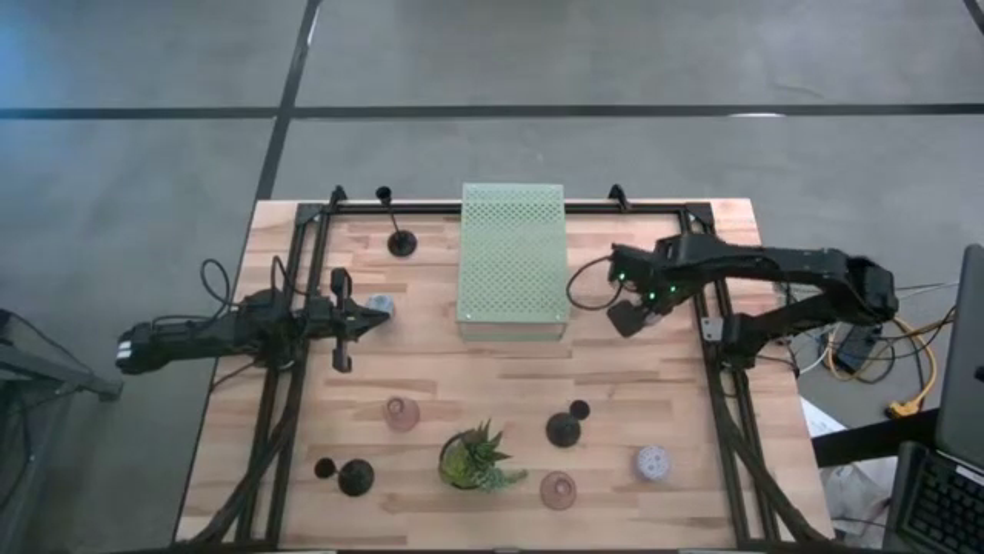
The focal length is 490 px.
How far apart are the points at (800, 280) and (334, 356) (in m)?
0.729
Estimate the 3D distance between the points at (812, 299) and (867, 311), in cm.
10.9
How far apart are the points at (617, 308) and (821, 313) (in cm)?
31.0
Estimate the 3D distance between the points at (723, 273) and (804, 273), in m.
0.103
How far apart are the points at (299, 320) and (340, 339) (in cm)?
7.8
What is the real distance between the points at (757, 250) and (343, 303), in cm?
68.4
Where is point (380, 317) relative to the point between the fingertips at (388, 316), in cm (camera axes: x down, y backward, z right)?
0.2, 0.9, -1.2
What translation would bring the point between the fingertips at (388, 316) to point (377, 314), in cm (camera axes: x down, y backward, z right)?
-0.3, 0.8, -1.8
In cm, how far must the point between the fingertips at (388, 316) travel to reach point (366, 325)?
4.2
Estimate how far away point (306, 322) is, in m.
0.858
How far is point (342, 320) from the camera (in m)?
0.887
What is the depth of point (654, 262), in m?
0.787
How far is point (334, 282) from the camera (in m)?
0.884
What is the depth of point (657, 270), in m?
0.772
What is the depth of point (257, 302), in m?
0.796
